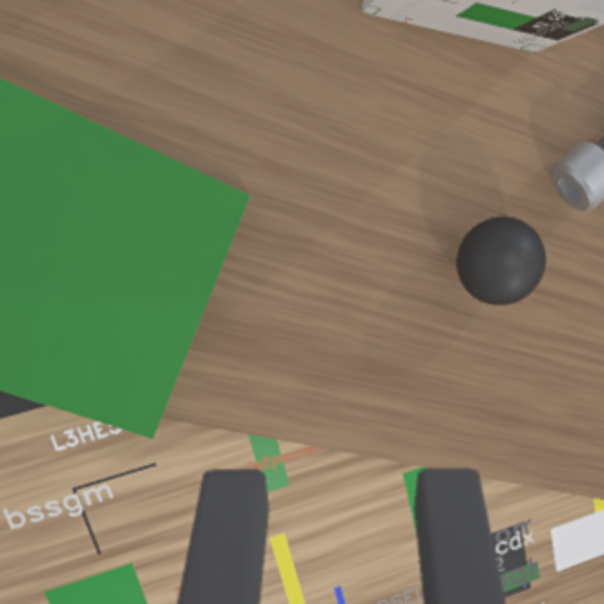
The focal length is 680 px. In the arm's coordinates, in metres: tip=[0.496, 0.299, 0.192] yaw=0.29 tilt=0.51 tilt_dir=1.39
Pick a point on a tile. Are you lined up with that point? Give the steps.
Tile: pixel (52, 256)
Going straight down, the gripper lands at: (235, 318)
Error right in the image ≈ -0.065 m
Error up in the image ≈ 0.027 m
Image right, in the arm's axes = (cos(yaw), sin(yaw)) = (cos(0.29), sin(0.29)) = (0.958, 0.286)
Image up, in the arm's axes = (-sin(yaw), cos(yaw)) = (-0.286, 0.958)
Move = error right × image right + error up × image up = -0.065 × (0.958, 0.286) + 0.027 × (-0.286, 0.958) = (-0.070, 0.007) m
Goal = tip + move = (0.496, 0.299) + (-0.070, 0.007) = (0.426, 0.306) m
Length of the move = √((-0.070)² + 0.007²) = 0.070 m
Lined up (within 0.02 m)? 0.070 ≥ 0.02, so no
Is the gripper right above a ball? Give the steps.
Ball: pixel (500, 261)
Going straight down, the gripper lands at: (235, 318)
Error right in the image ≈ 0.101 m
Error up in the image ≈ 0.023 m
Image right, in the arm's axes = (cos(yaw), sin(yaw)) = (cos(0.29), sin(0.29)) = (0.958, 0.286)
Image up, in the arm's axes = (-sin(yaw), cos(yaw)) = (-0.286, 0.958)
Move = error right × image right + error up × image up = 0.101 × (0.958, 0.286) + 0.023 × (-0.286, 0.958) = (0.090, 0.051) m
Goal = tip + move = (0.496, 0.299) + (0.090, 0.051) = (0.586, 0.350) m
Length of the move = √(0.090² + 0.051²) = 0.103 m
Lined up (within 0.02 m)? 0.103 ≥ 0.02, so no
